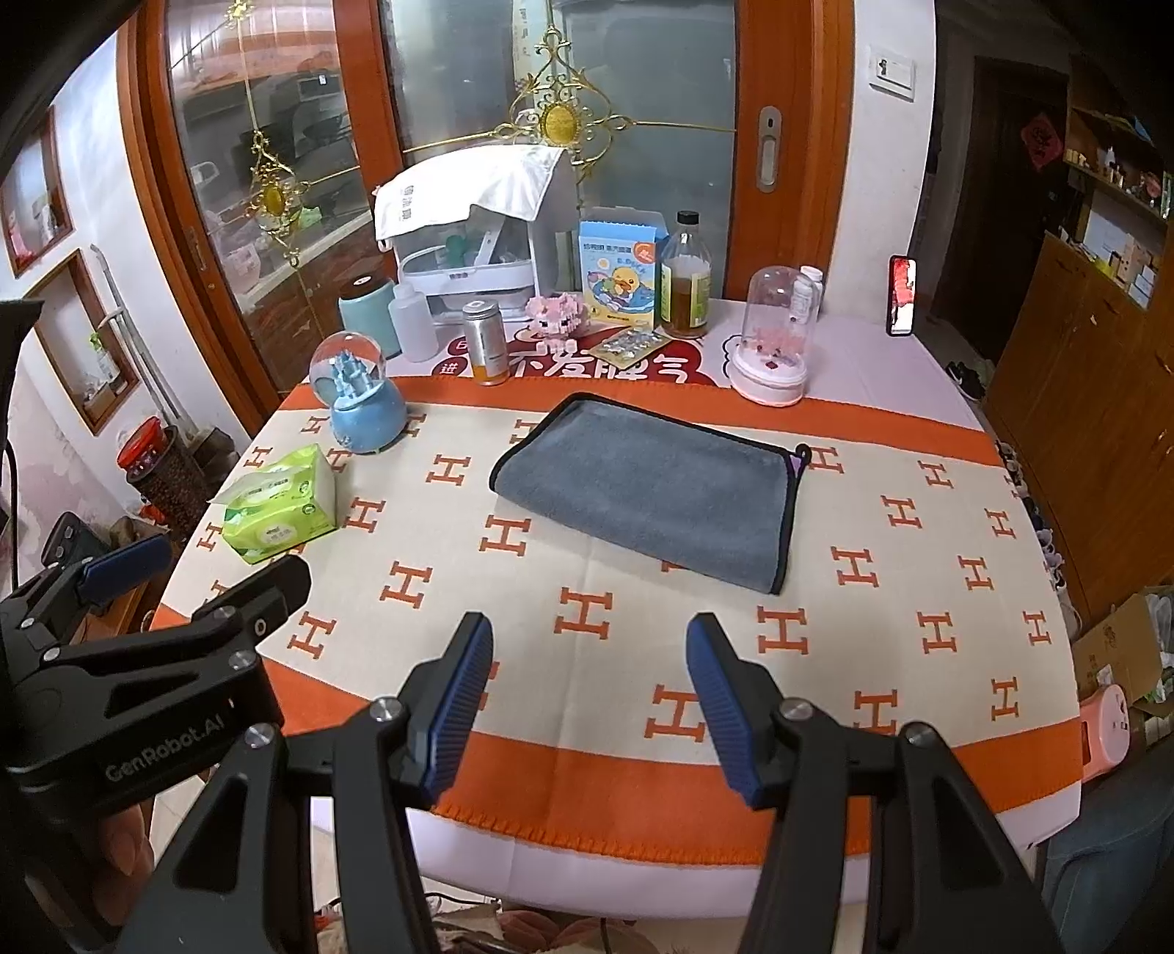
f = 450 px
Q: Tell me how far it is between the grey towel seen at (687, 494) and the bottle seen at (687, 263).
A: 14.1 in
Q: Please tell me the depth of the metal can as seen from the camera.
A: 20.8 in
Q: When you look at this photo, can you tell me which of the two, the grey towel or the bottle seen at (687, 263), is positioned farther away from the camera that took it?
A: The bottle
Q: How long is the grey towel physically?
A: 11.9 in
